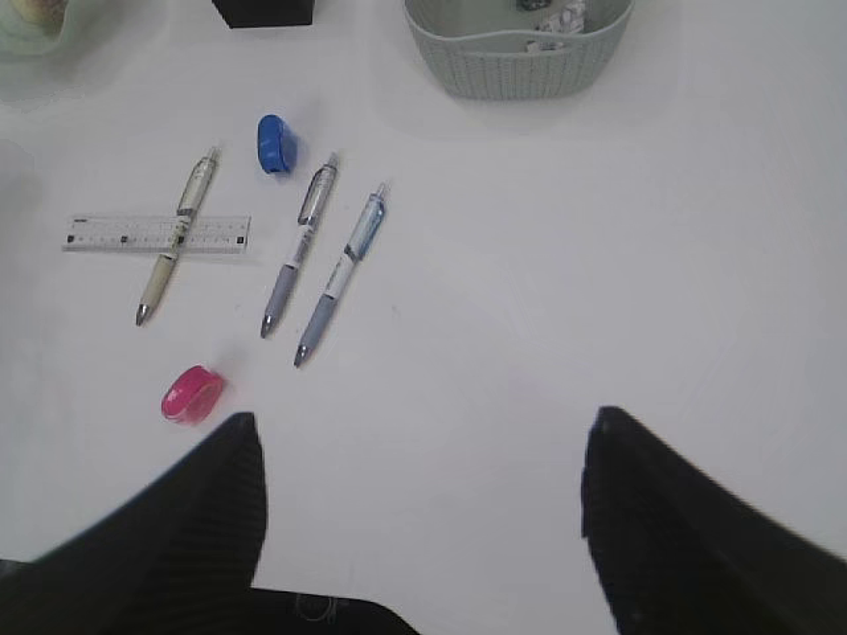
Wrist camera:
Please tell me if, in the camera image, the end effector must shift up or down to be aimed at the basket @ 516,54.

up

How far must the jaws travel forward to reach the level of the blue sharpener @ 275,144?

roughly 38.3 cm

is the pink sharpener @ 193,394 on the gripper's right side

no

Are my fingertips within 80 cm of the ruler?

yes

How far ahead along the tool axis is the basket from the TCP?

roughly 34.3 cm

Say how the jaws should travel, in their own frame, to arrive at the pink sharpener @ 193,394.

left 14.9 cm, down 17.3 cm and forward 27.8 cm

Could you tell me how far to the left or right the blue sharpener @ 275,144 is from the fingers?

left 9.9 cm

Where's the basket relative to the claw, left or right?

right

